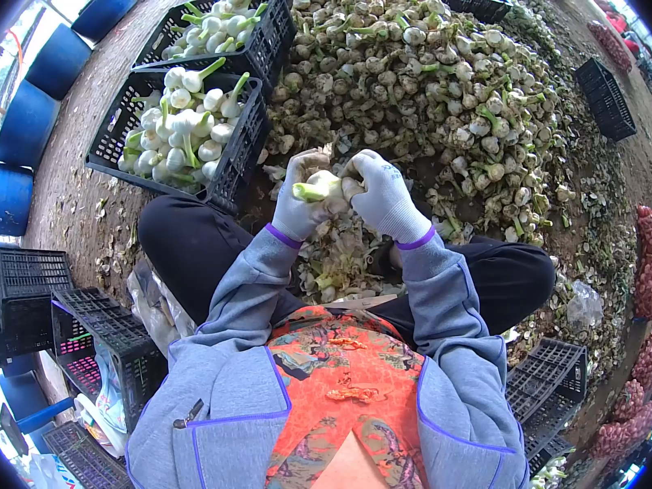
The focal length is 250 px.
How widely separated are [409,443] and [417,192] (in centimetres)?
74.0

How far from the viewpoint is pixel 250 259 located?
0.337 m

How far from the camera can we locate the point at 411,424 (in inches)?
6.73

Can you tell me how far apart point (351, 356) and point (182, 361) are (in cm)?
21.2

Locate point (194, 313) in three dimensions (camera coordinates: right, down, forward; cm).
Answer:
(-24.4, 12.8, 40.8)

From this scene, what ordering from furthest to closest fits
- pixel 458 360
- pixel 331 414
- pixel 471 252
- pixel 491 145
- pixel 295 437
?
pixel 491 145 → pixel 471 252 → pixel 458 360 → pixel 331 414 → pixel 295 437

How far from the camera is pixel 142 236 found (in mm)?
336

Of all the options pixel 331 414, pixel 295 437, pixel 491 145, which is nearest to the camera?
pixel 295 437

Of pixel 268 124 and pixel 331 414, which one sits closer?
pixel 331 414

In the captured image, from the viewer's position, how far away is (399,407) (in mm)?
196

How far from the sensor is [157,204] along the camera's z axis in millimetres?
333

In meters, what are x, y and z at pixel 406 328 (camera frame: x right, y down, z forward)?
(0.143, 0.150, 0.413)

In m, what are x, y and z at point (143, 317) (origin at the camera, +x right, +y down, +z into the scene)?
(-0.572, 0.229, 0.612)

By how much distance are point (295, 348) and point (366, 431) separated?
139mm

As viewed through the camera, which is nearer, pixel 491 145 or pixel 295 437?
pixel 295 437

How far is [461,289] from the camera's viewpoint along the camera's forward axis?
1.004ft

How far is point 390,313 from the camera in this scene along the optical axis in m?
0.459

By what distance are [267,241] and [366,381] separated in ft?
0.737

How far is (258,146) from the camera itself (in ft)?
2.204

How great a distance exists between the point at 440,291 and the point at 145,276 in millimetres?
853

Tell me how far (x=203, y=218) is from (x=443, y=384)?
396 millimetres

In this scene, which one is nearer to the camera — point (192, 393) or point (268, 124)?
point (192, 393)

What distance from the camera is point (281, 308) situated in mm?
448
